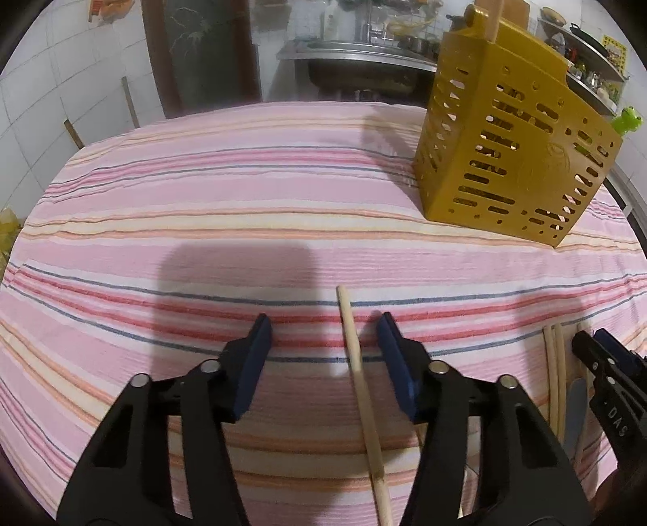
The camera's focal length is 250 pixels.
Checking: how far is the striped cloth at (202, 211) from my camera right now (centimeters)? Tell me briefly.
The striped cloth at (202, 211) is at a depth of 16.1cm.
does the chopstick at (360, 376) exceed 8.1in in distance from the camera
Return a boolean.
False
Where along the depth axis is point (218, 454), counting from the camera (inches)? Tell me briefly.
In camera coordinates, point (218, 454) has a depth of 1.6in.
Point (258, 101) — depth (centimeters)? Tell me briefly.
In camera coordinates, point (258, 101) has a depth of 122.4cm.
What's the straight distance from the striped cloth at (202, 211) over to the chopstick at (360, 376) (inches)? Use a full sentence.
The distance from the striped cloth at (202, 211) to the chopstick at (360, 376) is 5.8in.
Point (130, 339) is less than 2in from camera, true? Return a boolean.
False
